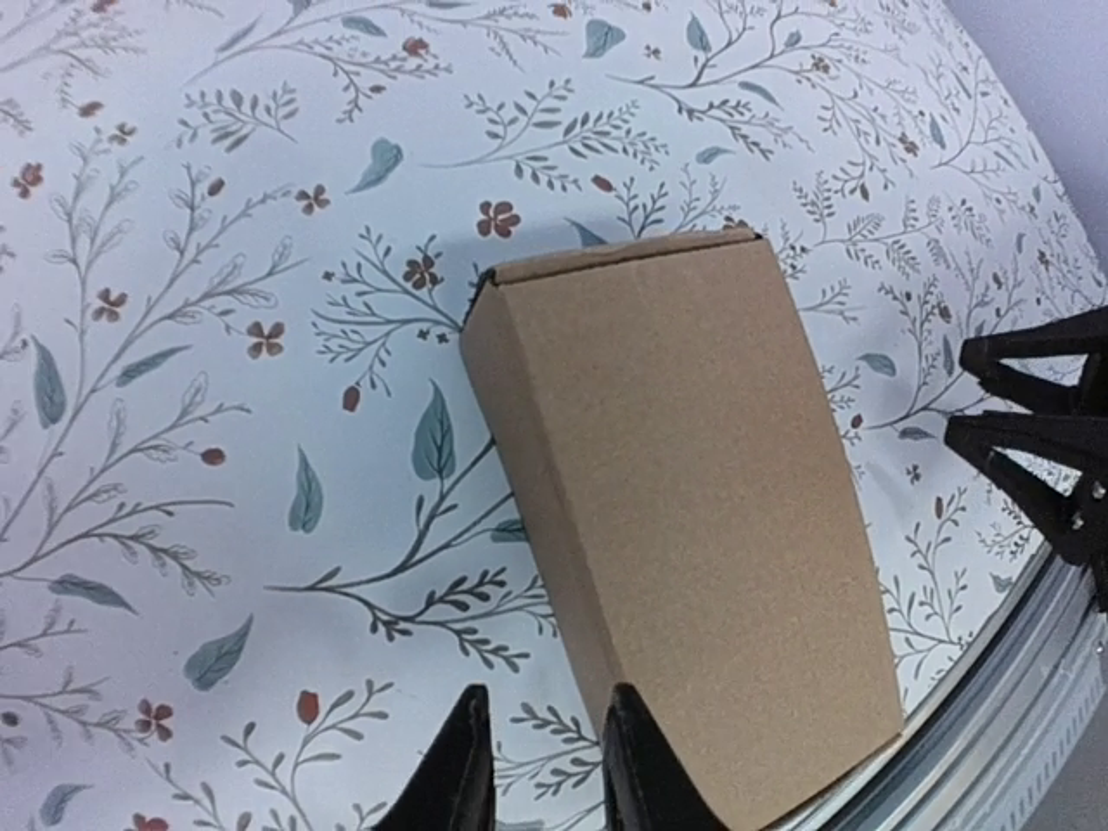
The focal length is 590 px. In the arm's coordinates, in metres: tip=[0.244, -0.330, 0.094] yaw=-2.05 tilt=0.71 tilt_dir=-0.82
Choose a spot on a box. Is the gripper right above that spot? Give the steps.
Box: at (693, 520)
Going straight down, the gripper lands at: (471, 633)
Offset right in the picture: about 0.050 m
Offset up in the picture: about 0.035 m
Picture right, in the arm's axes = (cos(yaw), sin(yaw)) = (cos(-2.05), sin(-2.05)) = (-0.461, -0.887)
Picture up, in the arm's axes = (-sin(yaw), cos(yaw)) = (0.887, -0.461)
Move = offset right * picture right + offset up * picture up = 0.050 * (-0.461, -0.887) + 0.035 * (0.887, -0.461) = (0.008, -0.060) m
Target = tip + move = (0.244, -0.330) + (0.008, -0.060) = (0.252, -0.390) m
Length of the move = sqrt(0.008^2 + (-0.060)^2) = 0.061 m
Lined up (within 0.02 m)? 0.061 >= 0.02, so no
